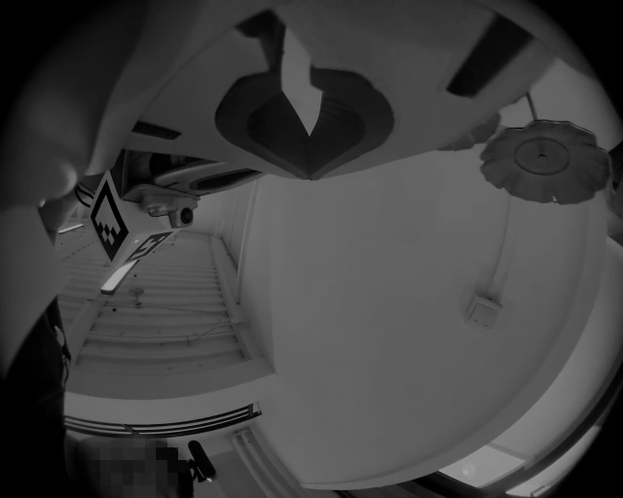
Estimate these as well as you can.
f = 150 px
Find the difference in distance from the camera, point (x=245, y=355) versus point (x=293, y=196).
30.7 centimetres
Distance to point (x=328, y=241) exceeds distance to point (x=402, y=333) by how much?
28.8 centimetres
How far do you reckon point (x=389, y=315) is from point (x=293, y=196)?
89.3 centimetres
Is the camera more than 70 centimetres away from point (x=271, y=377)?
Yes
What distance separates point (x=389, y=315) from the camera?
46.6 centimetres
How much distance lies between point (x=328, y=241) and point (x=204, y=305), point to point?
222.9 centimetres
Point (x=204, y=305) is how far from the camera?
186.2 centimetres
